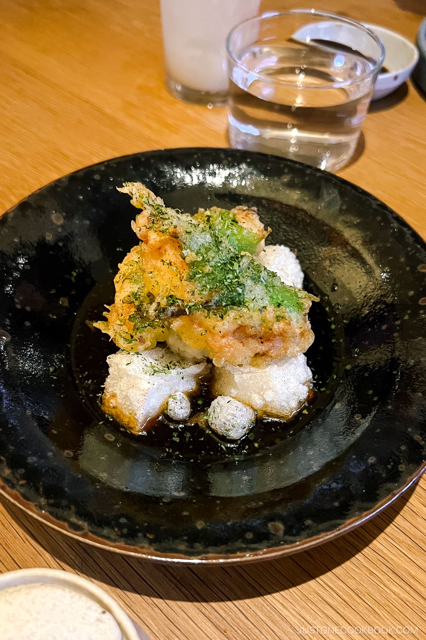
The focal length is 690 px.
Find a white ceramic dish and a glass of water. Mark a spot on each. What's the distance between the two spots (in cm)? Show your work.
White ceramic dish: at (392, 44), depth ≈ 43.2 cm
Glass of water: at (301, 84), depth ≈ 40.2 cm
Gap in the image plane ≈ 7.0 cm
Depth gap = 43.2 − 40.2 = 3.0 cm
Total distance = √(gap in the image plane² + depth gap²) = √(7.0² + 3.0²) = 7.6 cm
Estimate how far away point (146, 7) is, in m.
0.510
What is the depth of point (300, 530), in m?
0.236
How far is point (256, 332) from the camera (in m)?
0.277
